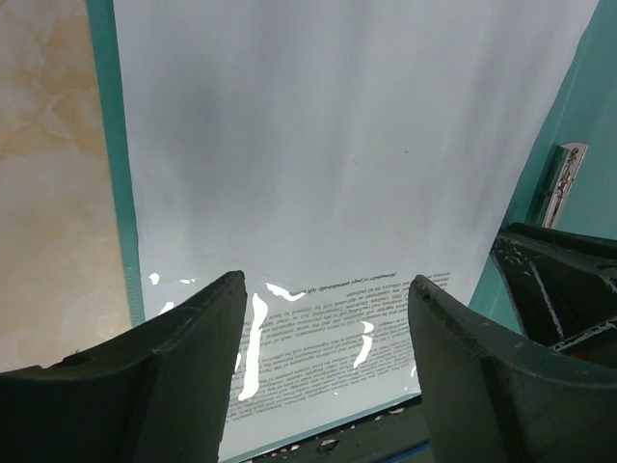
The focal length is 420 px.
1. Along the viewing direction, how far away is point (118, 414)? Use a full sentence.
Point (118, 414) lies at roughly 0.06 m from the camera.
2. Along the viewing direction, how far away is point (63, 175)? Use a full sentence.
Point (63, 175) lies at roughly 0.15 m from the camera.
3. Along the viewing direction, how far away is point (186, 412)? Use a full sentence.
Point (186, 412) lies at roughly 0.09 m from the camera.
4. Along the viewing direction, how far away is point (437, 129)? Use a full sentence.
Point (437, 129) lies at roughly 0.21 m from the camera.
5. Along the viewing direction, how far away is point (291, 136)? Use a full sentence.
Point (291, 136) lies at roughly 0.18 m from the camera.
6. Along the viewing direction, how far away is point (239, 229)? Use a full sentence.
Point (239, 229) lies at roughly 0.19 m from the camera.
